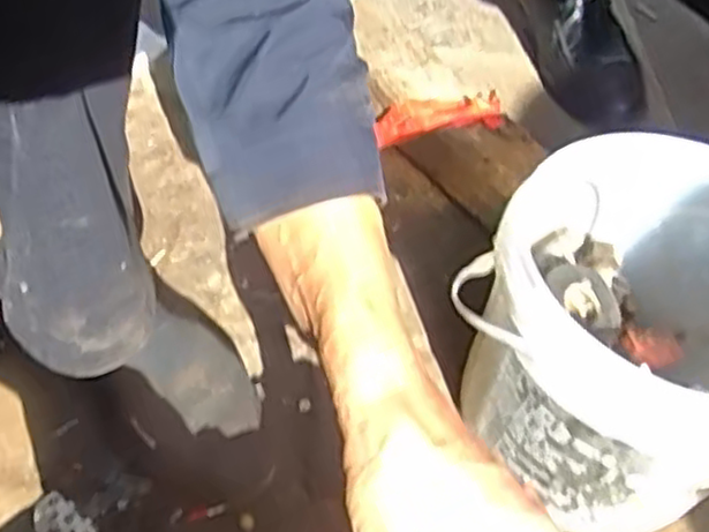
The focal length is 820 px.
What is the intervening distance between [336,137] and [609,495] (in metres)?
0.300

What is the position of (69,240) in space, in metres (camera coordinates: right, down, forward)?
(-0.131, -0.012, 0.369)

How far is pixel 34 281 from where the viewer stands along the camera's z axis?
0.404 m

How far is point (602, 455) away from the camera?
0.494 m

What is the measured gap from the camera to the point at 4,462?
553mm

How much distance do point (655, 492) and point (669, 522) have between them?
0.246 feet

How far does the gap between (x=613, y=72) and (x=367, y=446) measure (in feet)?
2.211

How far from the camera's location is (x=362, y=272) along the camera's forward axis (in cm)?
35.2

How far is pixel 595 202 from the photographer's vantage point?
0.588m

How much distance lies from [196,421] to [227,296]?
0.150 m

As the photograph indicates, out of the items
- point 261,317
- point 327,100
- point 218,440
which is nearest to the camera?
point 327,100

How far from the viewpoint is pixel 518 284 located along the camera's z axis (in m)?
0.472

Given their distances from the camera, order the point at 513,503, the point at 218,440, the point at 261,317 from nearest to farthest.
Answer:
the point at 513,503 < the point at 218,440 < the point at 261,317

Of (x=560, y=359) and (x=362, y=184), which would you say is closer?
(x=362, y=184)

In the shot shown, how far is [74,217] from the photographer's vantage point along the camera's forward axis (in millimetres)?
359

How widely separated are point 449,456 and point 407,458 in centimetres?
1.7

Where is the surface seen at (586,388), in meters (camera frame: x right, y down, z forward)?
(0.124, 0.065, 0.453)

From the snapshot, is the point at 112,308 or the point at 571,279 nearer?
the point at 112,308

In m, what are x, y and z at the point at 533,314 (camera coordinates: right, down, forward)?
(0.098, 0.026, 0.461)

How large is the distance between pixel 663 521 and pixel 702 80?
1122 mm

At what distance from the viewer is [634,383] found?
0.433 m

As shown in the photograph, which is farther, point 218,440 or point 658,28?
point 658,28

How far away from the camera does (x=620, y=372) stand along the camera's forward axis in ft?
1.424
